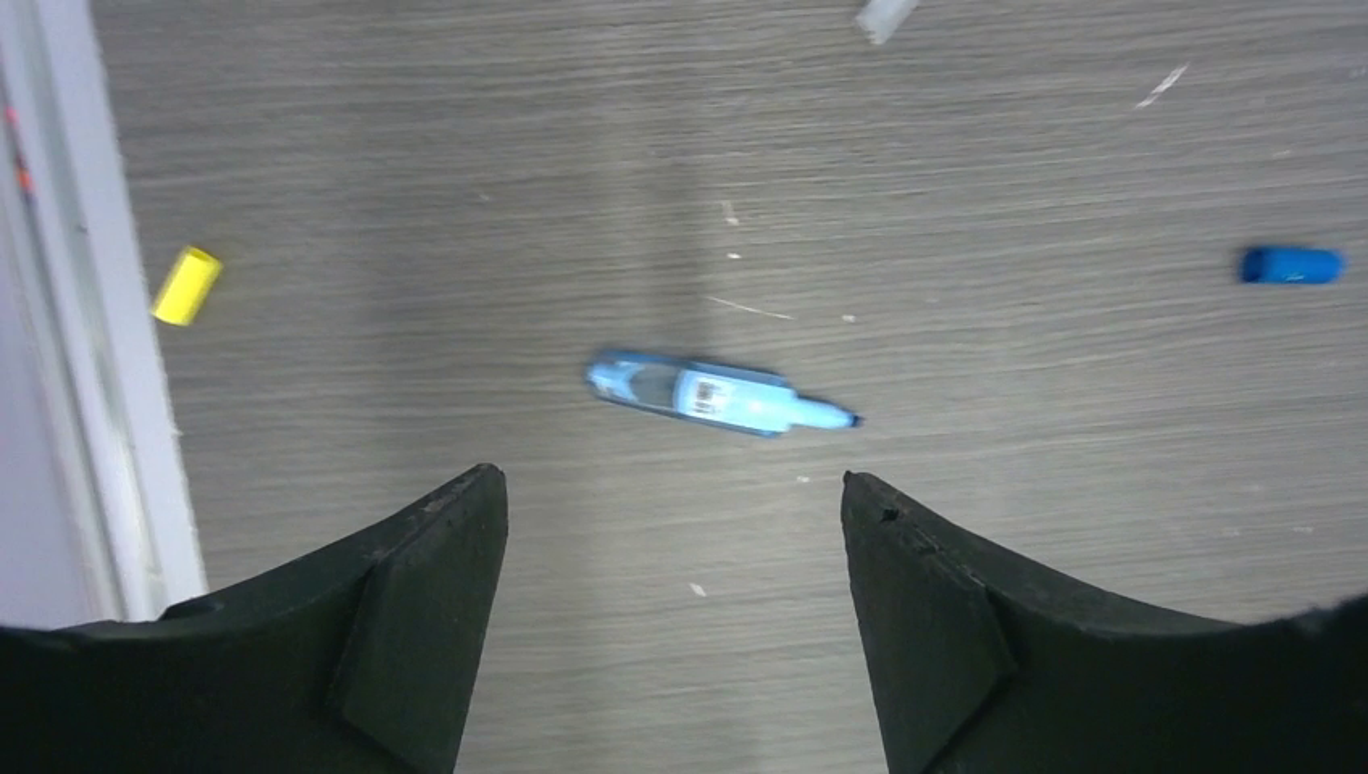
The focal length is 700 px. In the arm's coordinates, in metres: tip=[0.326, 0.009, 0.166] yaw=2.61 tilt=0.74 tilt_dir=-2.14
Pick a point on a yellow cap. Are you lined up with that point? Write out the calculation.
Yellow cap: at (197, 266)
Spot straight below the gripper: (667, 390)
Gap right in the picture ≈ -0.190 m
Gap up in the picture ≈ 0.052 m
Picture right, in the arm's axes = (cos(yaw), sin(yaw)) = (cos(2.61), sin(2.61)) = (-0.862, 0.507)
Picture up, in the arm's axes = (-sin(yaw), cos(yaw)) = (-0.507, -0.862)
Move = gap right · picture right + gap up · picture up = -0.190 · (-0.862, 0.507) + 0.052 · (-0.507, -0.862) = (0.137, -0.141) m
New position = tip + move = (0.326, 0.009) + (0.137, -0.141) = (0.463, -0.132) m
Distance to move = √(0.137² + (-0.141)²) = 0.197 m
Lined up (within 0.02 m)? 0.197 ≥ 0.02, so no
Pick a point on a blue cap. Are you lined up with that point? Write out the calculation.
Blue cap: at (1275, 265)
Spot straight below the gripper: (667, 390)
Gap right in the picture ≈ 0.253 m
Gap up in the picture ≈ 0.051 m
Picture right, in the arm's axes = (cos(yaw), sin(yaw)) = (cos(2.61), sin(2.61)) = (-0.862, 0.507)
Picture up, in the arm's axes = (-sin(yaw), cos(yaw)) = (-0.507, -0.862)
Move = gap right · picture right + gap up · picture up = 0.253 · (-0.862, 0.507) + 0.051 · (-0.507, -0.862) = (-0.244, 0.084) m
New position = tip + move = (0.326, 0.009) + (-0.244, 0.084) = (0.082, 0.093) m
Distance to move = √((-0.244)² + 0.084²) = 0.258 m
Lined up (within 0.02 m)? 0.258 ≥ 0.02, so no
